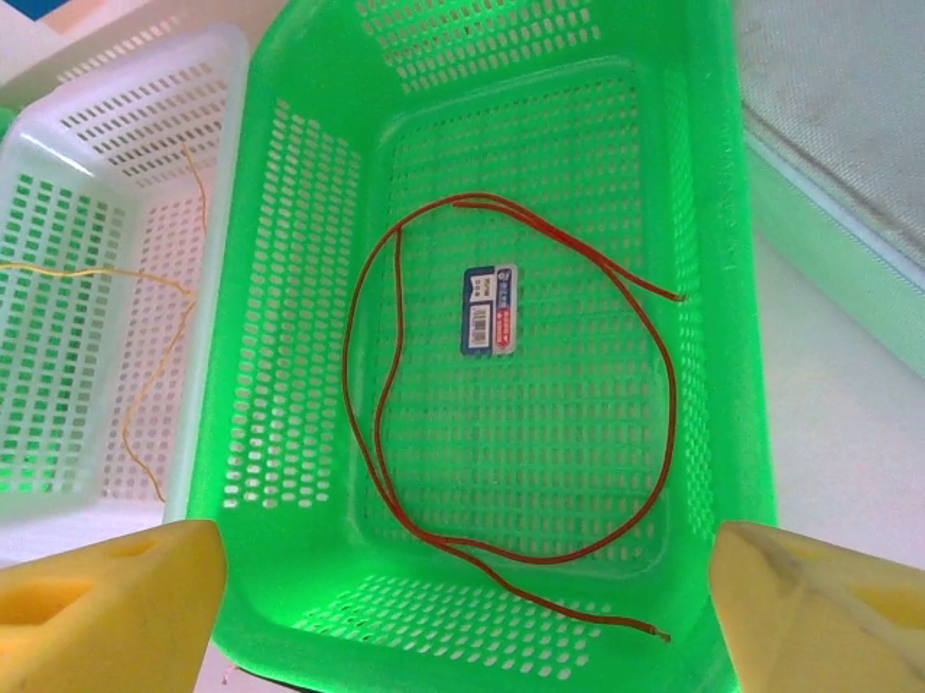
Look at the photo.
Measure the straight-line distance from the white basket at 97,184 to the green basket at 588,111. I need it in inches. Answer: 16.5
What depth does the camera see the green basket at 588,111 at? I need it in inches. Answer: 13.4
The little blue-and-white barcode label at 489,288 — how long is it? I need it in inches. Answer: 2.1
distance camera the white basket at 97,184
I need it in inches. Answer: 19.2
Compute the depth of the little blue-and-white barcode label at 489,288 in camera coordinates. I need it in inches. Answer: 13.4
